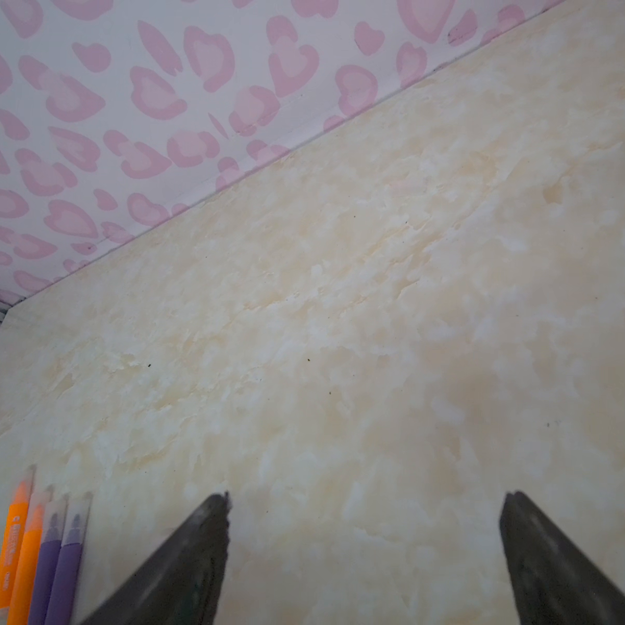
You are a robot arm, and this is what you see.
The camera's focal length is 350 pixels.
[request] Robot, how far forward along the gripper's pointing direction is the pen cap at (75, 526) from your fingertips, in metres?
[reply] 0.144 m
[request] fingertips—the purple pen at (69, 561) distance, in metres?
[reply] 0.369 m
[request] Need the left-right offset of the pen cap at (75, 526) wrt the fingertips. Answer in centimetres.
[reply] left 27.0 cm
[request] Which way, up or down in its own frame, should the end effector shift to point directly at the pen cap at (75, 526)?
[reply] down
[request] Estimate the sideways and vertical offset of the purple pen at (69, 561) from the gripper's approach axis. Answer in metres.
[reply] left 0.261 m / down 0.232 m
